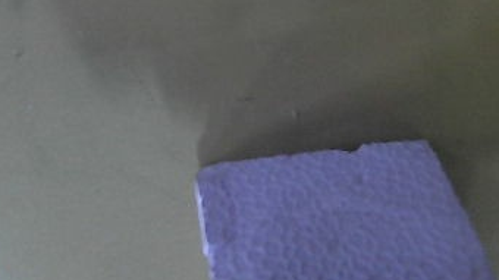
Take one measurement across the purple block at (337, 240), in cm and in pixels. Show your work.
True span ≈ 5.6 cm
Edges: (209, 260), (467, 221)
Span in the image = √((467 - 209)² + (260 - 221)²) = 261 px
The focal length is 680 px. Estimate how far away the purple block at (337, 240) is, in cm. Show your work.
Depth = focal length × true span / span in the image = 680 × 5.6 / 261 = 14.6 cm
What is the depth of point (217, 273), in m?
0.138
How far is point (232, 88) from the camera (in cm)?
15.9
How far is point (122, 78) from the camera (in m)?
0.154
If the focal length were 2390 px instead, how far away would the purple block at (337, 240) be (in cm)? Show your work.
Depth = focal length × true span / span in the image = 2390 × 5.6 / 261 = 51.3 cm
